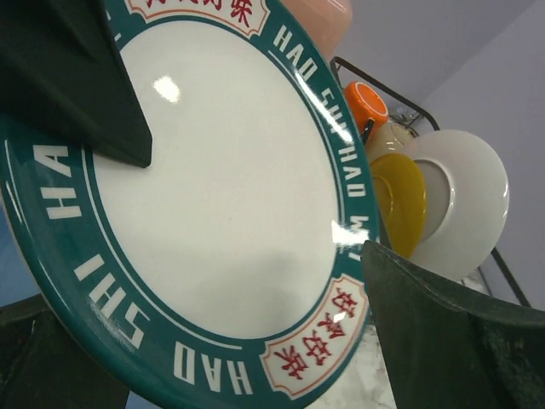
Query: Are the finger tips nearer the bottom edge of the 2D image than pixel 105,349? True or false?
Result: False.
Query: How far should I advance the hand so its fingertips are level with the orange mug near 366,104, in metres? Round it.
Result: The orange mug near 366,104: 0.35 m.
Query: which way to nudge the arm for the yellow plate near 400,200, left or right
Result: Right, that's it.
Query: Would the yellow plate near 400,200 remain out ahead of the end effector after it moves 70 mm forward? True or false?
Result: True.
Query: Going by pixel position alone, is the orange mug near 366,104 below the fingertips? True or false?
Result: False.
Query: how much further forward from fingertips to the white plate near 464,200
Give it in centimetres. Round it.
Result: Estimated 14 cm.
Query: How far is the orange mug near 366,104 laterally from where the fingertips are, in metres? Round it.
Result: 0.14 m right to line up with the orange mug near 366,104.
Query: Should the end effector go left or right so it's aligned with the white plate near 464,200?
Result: right
